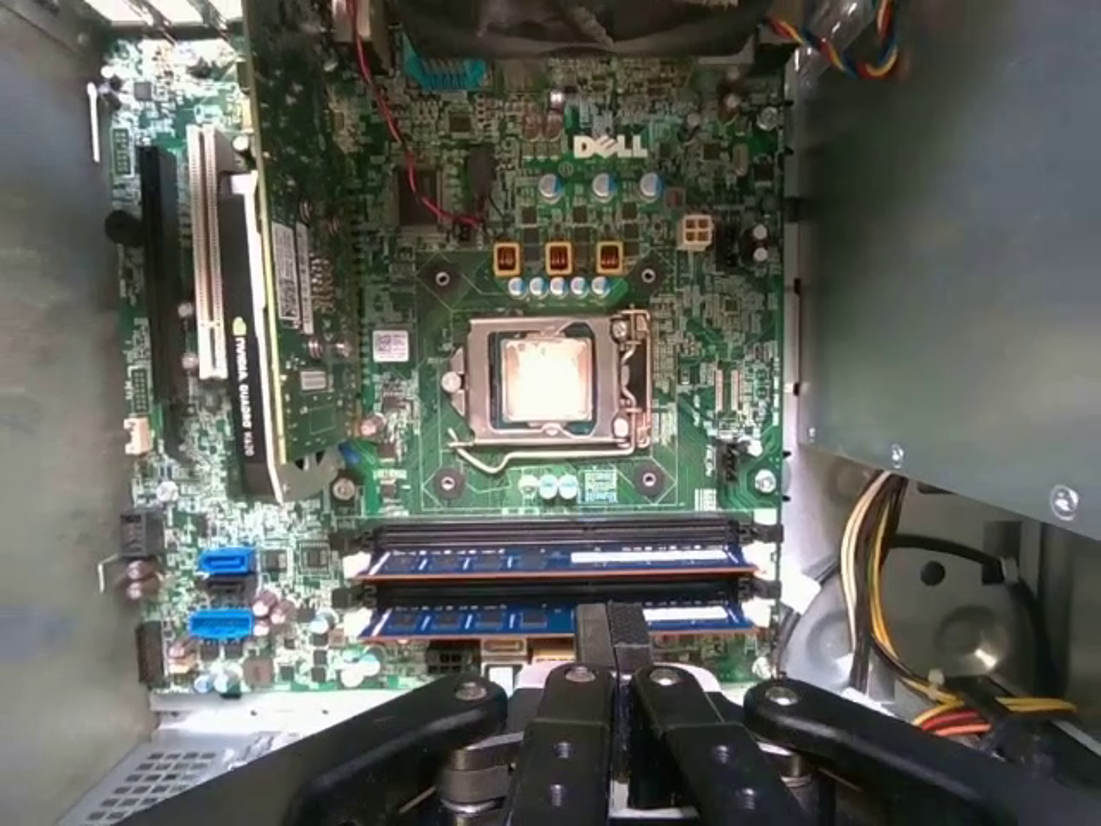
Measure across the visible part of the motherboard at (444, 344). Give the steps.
True span: about 24.4 cm
Edges: (124, 352), (781, 337)
Span in the image = sqrt((781 - 124)^2 + (352 - 337)^2) = 657 px
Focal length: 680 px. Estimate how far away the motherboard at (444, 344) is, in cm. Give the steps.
Distance from the camera = focal length * true span / span in the image = 680 * 24.4 / 657 = 25.3 cm
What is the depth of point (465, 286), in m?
0.249
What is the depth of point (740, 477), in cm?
25.5
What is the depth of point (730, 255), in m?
0.243
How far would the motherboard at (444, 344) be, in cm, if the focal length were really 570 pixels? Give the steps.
Distance from the camera = focal length * true span / span in the image = 570 * 24.4 / 657 = 21.2 cm
